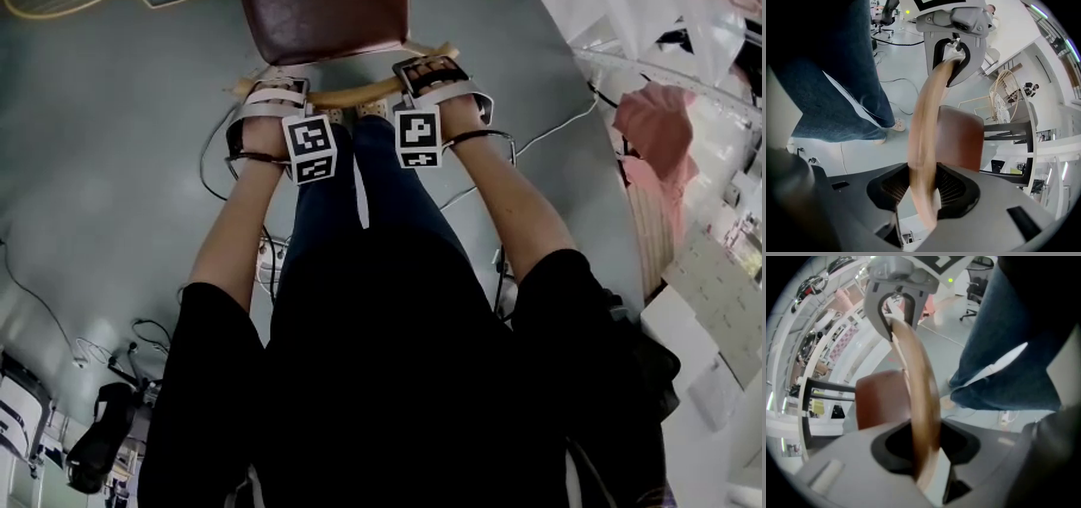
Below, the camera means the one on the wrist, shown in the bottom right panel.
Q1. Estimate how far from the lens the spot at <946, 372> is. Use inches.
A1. ~31.8 in

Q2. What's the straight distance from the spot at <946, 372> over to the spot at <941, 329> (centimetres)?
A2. ~68.5 cm

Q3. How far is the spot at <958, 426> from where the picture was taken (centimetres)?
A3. ~6.9 cm

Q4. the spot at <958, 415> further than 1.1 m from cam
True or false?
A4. false

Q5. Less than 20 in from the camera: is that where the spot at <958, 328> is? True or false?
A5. false

